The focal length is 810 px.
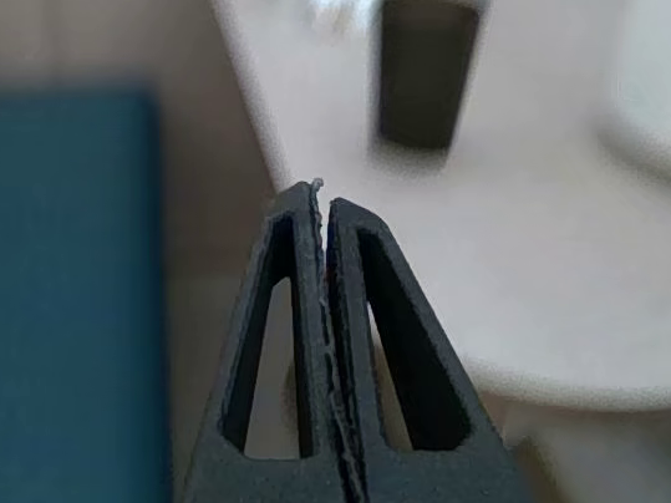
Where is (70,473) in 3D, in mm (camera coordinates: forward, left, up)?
(688, 230, -193)

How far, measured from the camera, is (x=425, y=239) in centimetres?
53.0

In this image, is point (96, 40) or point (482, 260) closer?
point (482, 260)

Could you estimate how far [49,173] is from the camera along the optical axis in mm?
1141

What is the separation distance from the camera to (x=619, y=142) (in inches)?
26.79

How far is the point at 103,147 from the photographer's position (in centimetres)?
122.1

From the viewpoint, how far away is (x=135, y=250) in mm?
994

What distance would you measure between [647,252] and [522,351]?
0.148m

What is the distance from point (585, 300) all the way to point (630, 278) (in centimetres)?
4.3

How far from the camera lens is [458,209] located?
56.9cm

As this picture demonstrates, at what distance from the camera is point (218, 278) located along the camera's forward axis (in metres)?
1.834

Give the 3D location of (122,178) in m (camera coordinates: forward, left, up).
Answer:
(1.138, 0.303, 0.104)

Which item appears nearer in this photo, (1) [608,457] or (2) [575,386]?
(2) [575,386]

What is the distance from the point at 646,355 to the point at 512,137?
26.8cm

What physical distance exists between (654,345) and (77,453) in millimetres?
488

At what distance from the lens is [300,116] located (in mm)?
682
